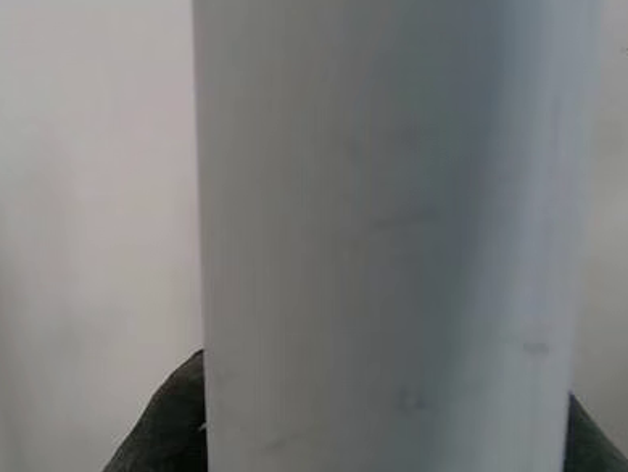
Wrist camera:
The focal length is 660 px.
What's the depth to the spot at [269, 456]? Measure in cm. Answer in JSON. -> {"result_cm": 5.6}
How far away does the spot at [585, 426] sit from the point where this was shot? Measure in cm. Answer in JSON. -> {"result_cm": 7.3}
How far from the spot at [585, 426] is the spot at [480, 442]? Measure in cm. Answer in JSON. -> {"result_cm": 2.3}
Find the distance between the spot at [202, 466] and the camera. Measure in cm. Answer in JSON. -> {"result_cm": 6.6}
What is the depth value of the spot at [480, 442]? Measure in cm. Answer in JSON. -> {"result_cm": 5.6}
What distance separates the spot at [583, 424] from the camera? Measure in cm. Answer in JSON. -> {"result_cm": 7.3}
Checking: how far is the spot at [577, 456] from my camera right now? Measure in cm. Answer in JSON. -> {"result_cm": 6.7}
